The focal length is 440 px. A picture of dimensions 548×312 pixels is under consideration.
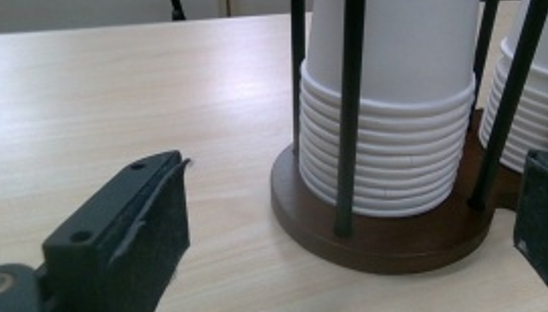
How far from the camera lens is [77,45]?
1.409ft

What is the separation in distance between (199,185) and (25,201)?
83mm

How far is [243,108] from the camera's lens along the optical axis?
308mm

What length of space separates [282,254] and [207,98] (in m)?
0.168

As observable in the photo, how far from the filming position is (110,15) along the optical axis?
145.8 cm

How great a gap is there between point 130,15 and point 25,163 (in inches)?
53.25

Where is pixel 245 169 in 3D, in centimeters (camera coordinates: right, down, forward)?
(-1.5, 0.7, 24.4)

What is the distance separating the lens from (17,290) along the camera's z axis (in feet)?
0.208

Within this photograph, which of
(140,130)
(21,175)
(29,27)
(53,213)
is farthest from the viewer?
(29,27)

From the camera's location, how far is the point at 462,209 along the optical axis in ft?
0.624

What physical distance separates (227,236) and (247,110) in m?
0.126

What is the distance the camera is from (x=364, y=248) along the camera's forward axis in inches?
6.81

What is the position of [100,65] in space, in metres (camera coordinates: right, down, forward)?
(-0.146, -0.076, 0.381)

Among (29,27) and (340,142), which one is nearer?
(340,142)

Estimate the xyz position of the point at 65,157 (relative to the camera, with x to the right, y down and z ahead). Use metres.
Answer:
(-0.117, 0.000, 0.258)

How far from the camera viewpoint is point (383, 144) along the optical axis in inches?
6.59

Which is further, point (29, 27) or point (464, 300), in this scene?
point (29, 27)

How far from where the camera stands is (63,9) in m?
1.408

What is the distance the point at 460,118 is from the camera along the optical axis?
171mm

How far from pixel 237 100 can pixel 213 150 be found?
71mm

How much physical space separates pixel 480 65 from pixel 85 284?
8.85 inches

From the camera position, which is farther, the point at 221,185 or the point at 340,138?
the point at 221,185

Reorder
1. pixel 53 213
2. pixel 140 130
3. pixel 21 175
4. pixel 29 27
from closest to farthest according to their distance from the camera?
pixel 53 213 < pixel 21 175 < pixel 140 130 < pixel 29 27
